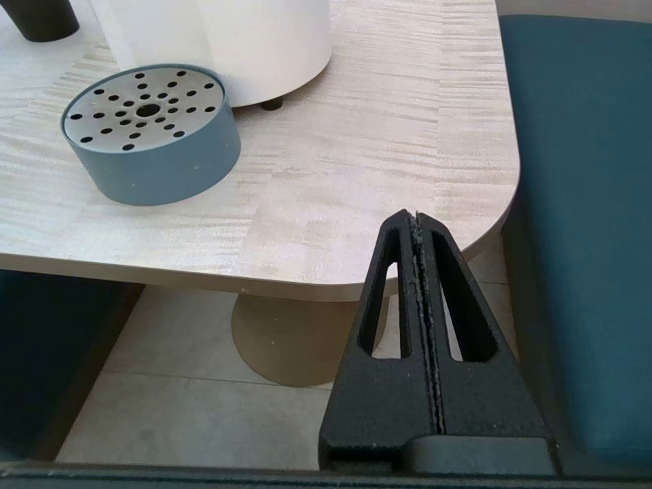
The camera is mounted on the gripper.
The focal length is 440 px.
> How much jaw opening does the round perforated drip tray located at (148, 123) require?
The round perforated drip tray located at (148, 123): about 11.1 cm.
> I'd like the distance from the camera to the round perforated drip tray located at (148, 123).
32.6 cm from the camera.
